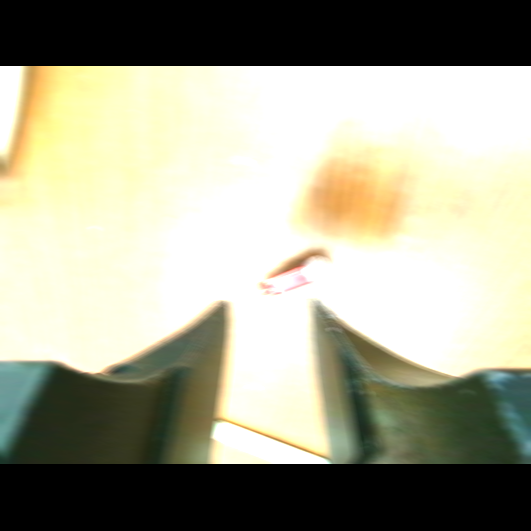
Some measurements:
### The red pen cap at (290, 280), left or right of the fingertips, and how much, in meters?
right by 0.012

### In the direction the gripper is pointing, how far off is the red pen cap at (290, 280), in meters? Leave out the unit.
0.028

